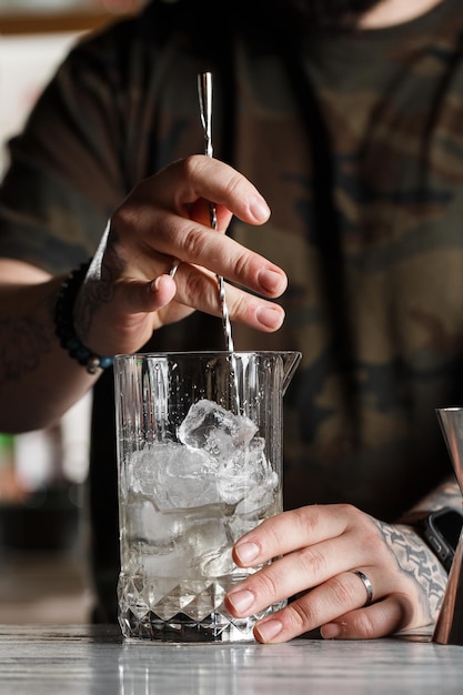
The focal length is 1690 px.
Input: please estimate depth for the ice cube at (215,430)
Output: 84.2 centimeters
Input: Which sits in front relative to the camera, the black beaded bracelet or point (351,214)?
Output: the black beaded bracelet
Input: Which one is deeper in the image, point (325,442) or point (331,558)?
Output: point (325,442)
Input: How far off is point (396,6) from whoever took this picture?
Output: 136.3 centimeters
Input: Q: distance between the black beaded bracelet at (69,324) and the ice cube at (215,430)?
Output: 29.6 centimeters
Input: What is the Euclidean distance between point (325,442) and point (351,214)?
Output: 17.9 centimeters
Input: Could you work out the distance between point (331,558) and point (396,6)?
Output: 60.3 centimeters
